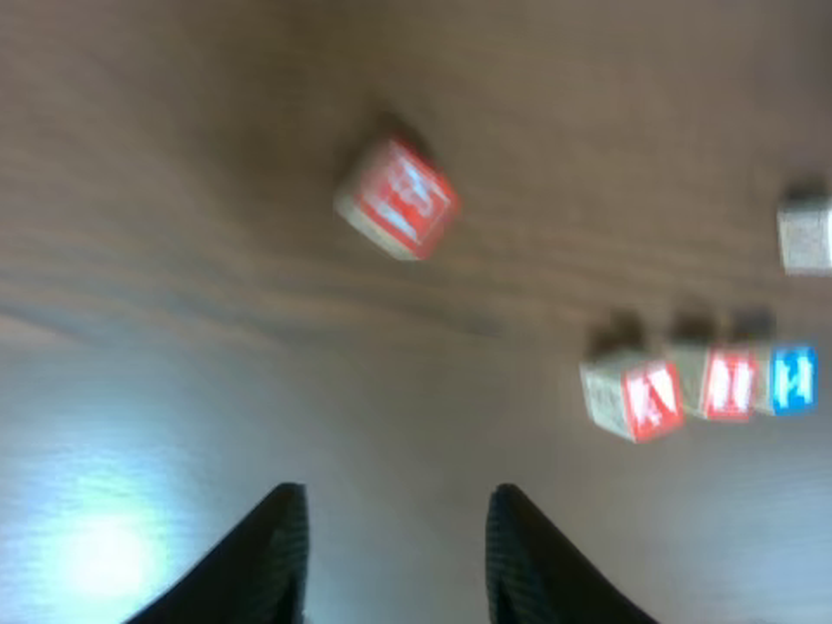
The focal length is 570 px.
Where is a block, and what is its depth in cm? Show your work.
Position in the image: (633, 387)
Endpoints: (588, 405), (678, 387)
Size in pixels = sqrt((678 - 588)^2 + (405 - 387)^2) = 92 px
Real size ≈ 4.2 cm
Distance from the camera = focal length * real size / size in pixels = 570 * 4.2 / 92 = 26.0 cm
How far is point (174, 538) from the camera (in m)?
0.23
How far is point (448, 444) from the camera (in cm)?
26.2
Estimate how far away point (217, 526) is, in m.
0.23
